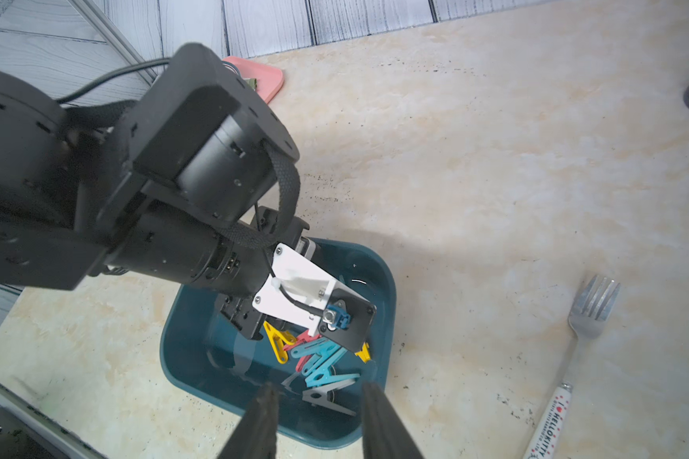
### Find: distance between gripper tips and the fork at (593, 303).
Around 27.3 centimetres.

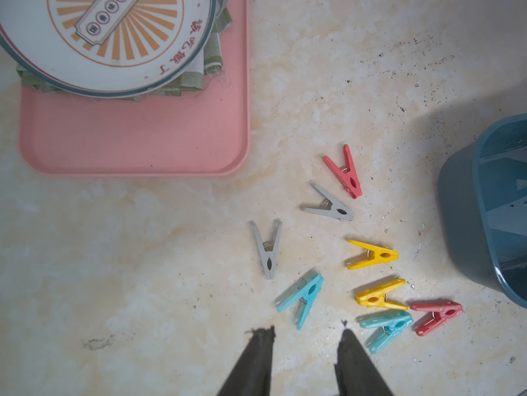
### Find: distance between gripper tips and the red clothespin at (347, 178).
Around 17.0 centimetres.

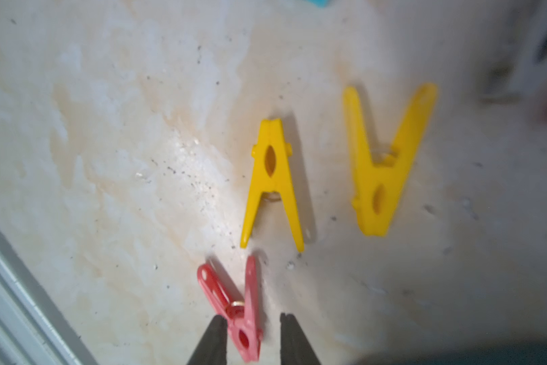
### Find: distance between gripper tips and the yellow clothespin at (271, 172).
Around 5.7 centimetres.

